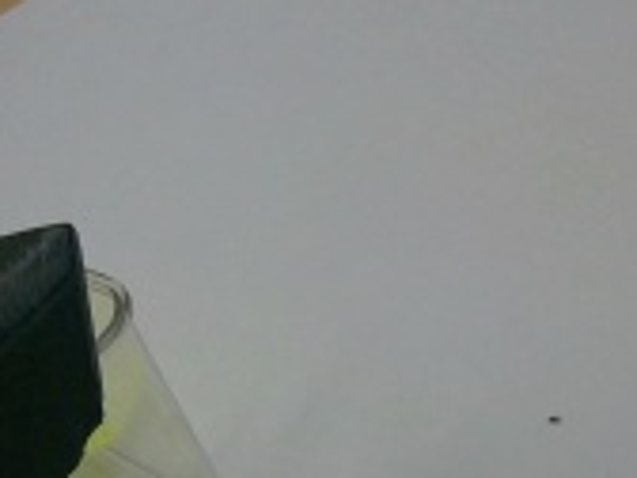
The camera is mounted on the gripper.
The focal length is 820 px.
How far into the scene is the spot at x=286, y=422, counting from the camera in metres?
~0.208 meters
closer to camera: the spot at x=62, y=328 or the spot at x=373, y=96?
the spot at x=62, y=328
If I drew a straight line from the spot at x=187, y=51 to the spot at x=123, y=411, how long would it be in metres?
~0.281 meters
What is the Euclidean distance between the spot at x=373, y=96 and the spot at x=62, y=328 in metres?
~0.254 meters
